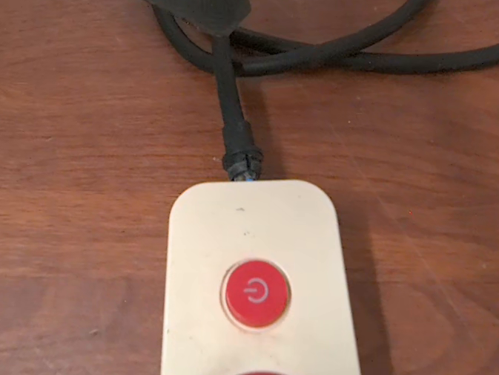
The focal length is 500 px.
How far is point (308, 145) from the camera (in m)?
0.175
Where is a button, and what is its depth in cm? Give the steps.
Pixel: (258, 291)
Opposite edges: (224, 294), (289, 294)
Apparent size = 289 - 224 = 65 px
Physical size ≈ 1.6 cm
Depth = focal length * physical size / apparent size = 500 * 1.6 / 65 = 12.3 cm
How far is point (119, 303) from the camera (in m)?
0.151
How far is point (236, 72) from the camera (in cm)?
19.2
